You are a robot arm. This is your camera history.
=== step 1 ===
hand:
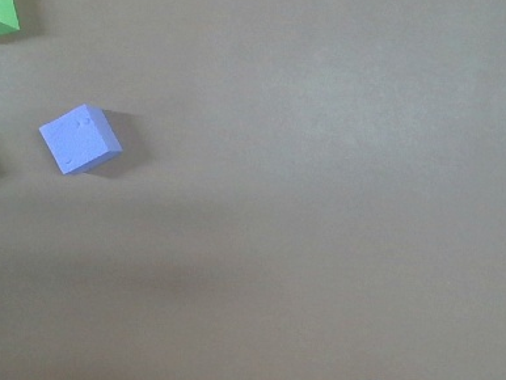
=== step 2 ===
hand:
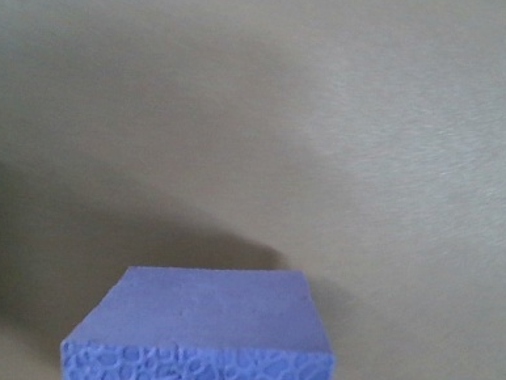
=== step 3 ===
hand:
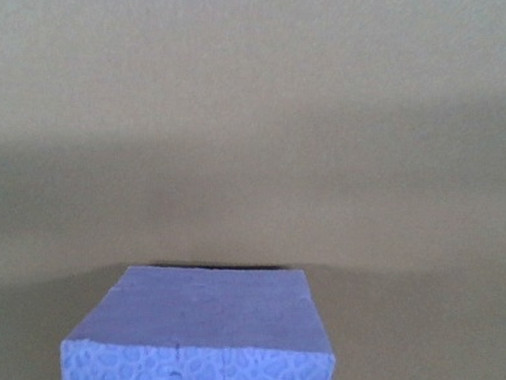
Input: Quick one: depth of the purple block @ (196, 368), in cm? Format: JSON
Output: {"result_cm": 11.1}
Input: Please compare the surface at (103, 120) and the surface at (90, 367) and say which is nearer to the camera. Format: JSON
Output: {"result": "surface at (90, 367)"}
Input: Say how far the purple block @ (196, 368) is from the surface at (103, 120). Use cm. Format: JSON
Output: {"result_cm": 9.1}
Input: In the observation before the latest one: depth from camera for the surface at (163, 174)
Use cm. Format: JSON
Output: {"result_cm": 17.9}
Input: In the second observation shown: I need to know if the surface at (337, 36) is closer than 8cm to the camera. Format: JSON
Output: {"result": false}
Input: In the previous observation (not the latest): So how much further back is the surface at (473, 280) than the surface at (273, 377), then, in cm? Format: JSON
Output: {"result_cm": 7.7}
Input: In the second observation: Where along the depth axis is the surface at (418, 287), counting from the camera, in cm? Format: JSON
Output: {"result_cm": 18.6}
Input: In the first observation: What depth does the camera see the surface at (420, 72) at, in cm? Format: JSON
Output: {"result_cm": 60.8}
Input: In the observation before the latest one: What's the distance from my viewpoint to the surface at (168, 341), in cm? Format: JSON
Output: {"result_cm": 11.0}
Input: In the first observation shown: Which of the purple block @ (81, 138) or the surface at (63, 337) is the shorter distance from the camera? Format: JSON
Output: {"result": "purple block @ (81, 138)"}
